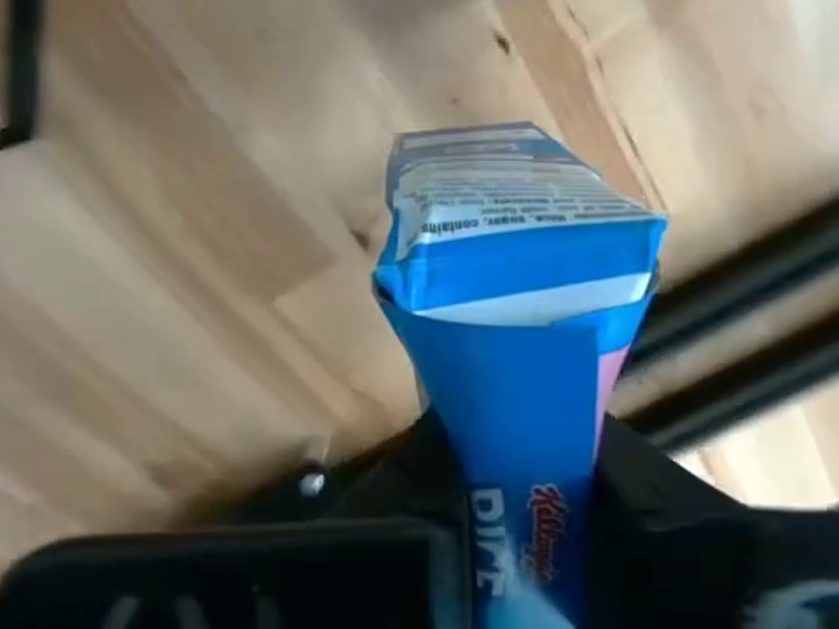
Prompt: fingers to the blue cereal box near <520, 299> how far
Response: 0.05 m

